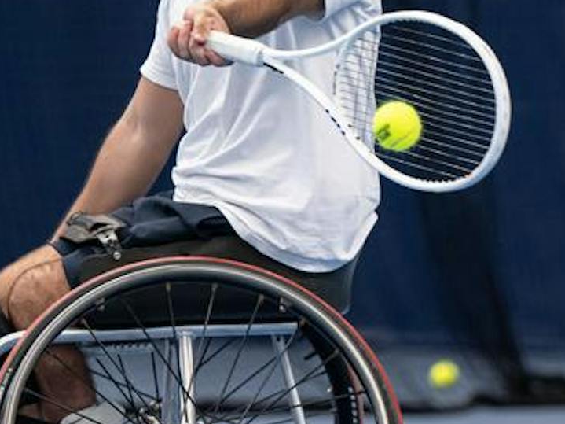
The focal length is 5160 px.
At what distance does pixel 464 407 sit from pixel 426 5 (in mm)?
1146

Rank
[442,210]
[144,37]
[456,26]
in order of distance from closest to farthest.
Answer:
[456,26], [442,210], [144,37]

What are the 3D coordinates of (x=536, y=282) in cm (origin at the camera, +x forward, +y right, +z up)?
(1715, 84, -23)

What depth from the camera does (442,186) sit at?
6.40 m

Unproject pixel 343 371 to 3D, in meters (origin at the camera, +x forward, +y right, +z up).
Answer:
(7.29, 0.09, -0.23)

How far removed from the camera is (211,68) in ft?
22.7

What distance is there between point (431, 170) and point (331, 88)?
0.45 m

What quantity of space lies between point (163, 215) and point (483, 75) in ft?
24.2

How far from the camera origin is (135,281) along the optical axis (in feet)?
21.4

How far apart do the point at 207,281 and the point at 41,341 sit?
0.81ft

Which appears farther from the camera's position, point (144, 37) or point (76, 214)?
point (144, 37)

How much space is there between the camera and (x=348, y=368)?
6781 mm

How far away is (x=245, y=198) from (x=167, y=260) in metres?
0.27

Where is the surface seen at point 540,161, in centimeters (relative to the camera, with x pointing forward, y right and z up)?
(1718, 86, 17)

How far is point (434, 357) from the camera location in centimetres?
1646

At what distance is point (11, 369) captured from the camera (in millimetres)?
6506

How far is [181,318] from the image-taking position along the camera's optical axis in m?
6.66

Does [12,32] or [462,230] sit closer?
[462,230]

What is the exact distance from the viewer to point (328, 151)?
6836mm

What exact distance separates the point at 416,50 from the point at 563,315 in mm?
4274

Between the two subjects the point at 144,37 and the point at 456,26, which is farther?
the point at 144,37

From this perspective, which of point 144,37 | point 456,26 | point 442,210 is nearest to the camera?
point 456,26

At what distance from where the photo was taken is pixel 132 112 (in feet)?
24.4
